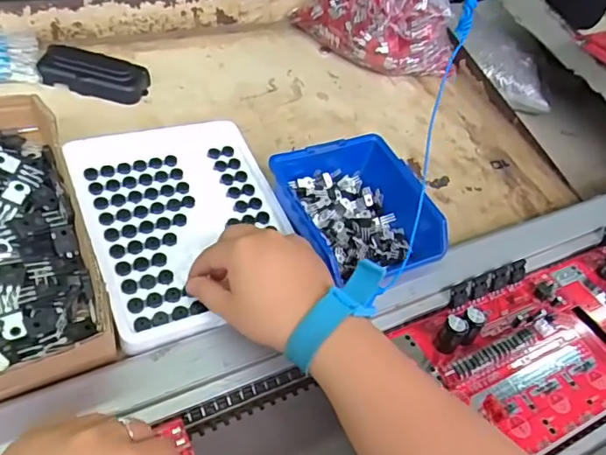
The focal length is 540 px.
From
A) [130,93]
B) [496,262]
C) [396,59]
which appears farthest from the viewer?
[396,59]

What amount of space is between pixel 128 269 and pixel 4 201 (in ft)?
0.32

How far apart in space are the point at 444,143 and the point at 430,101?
0.07 metres

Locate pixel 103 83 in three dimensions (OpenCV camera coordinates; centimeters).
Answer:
(-20.1, -14.5, 54.4)

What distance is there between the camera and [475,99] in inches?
27.42

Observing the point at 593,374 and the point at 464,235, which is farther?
the point at 464,235

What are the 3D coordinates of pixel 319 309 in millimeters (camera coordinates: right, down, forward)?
(10, 52, 342)

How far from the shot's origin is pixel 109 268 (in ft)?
1.33

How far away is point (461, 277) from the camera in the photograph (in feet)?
1.53

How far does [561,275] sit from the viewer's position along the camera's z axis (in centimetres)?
50.7

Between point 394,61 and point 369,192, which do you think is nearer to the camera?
point 369,192

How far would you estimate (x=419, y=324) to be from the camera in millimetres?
443

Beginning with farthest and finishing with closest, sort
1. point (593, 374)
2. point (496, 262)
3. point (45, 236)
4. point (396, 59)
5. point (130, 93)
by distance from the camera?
point (396, 59), point (130, 93), point (496, 262), point (593, 374), point (45, 236)

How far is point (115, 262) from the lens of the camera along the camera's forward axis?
16.17 inches

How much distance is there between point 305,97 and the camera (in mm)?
628

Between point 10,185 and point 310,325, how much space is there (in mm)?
229

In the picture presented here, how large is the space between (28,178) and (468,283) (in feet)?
1.15

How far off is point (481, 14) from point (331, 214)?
0.62 m

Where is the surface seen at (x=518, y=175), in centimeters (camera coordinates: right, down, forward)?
(24.9, -6.0, 62.1)

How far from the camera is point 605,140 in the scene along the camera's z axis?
2.590 ft

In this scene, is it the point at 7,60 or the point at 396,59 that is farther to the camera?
the point at 396,59

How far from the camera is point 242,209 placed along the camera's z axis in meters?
0.47

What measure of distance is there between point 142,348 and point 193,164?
0.19 meters
